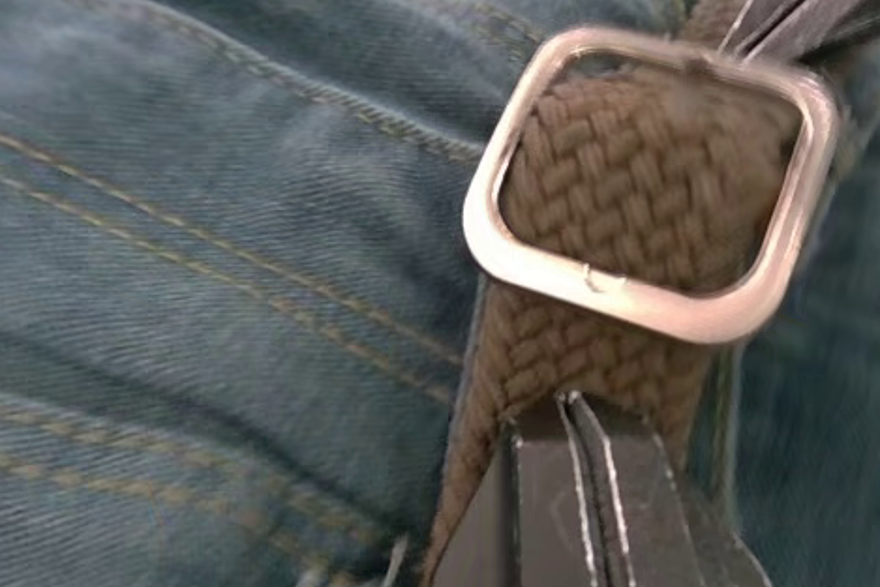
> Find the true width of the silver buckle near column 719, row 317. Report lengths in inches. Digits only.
1.8
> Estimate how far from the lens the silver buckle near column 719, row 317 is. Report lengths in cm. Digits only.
9.1
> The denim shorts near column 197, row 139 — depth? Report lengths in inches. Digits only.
4.7
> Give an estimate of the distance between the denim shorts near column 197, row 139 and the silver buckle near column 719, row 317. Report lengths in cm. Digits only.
8.8
